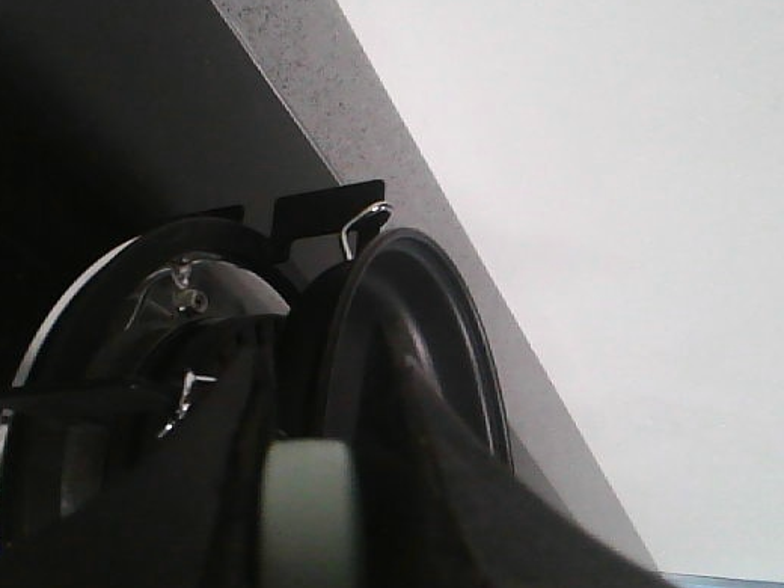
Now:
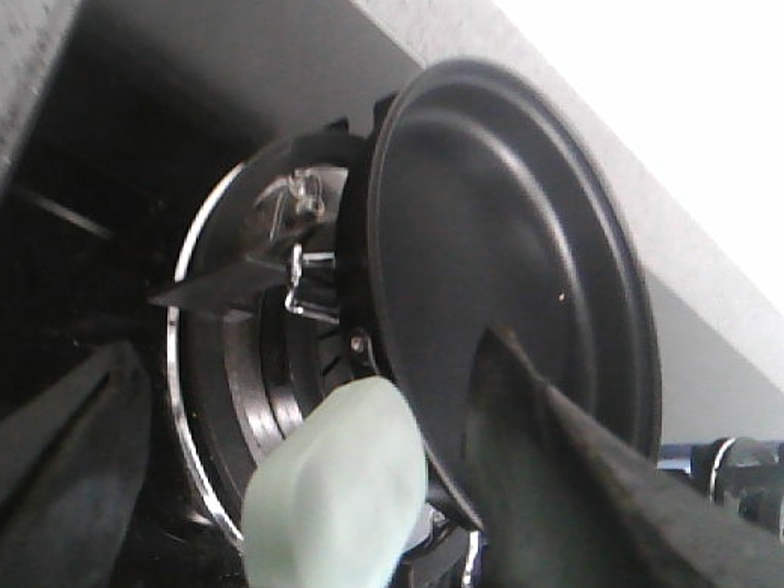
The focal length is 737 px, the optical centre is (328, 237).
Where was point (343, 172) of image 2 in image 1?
[234, 270]
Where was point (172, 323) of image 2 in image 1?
[5, 419]
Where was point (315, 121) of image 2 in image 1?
[211, 205]
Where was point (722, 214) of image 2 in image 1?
[558, 353]
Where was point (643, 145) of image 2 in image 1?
[502, 276]
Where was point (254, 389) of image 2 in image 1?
hidden
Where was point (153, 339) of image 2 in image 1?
out of view
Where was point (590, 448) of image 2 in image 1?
on the gripper
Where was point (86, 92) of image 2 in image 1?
out of view
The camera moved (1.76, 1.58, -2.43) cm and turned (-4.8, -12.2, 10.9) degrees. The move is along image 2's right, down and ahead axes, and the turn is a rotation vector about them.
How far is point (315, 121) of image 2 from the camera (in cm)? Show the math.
Same point in image 1: (211, 205)
Lens distortion: small
Corrected for the turn = (211, 205) rotated by (4.8, 12.2, -10.9) degrees = (358, 151)
Parallax in x = 358 - 315 = 43 px
Pixels from centre = 358 - 328 = 30 px
Depth = (focal length * move right - pixels from centre * move ahead) / parallax = (737 * 1.76 - 30 * (-2.43)) / 43 = (1297.12 - (-72.9)) / 43 = 1370.02 / 43 = 31.9 cm
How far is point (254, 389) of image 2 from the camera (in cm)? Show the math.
Same point in image 1: hidden, so can't triangulate
Depth ≈ 24.3 cm
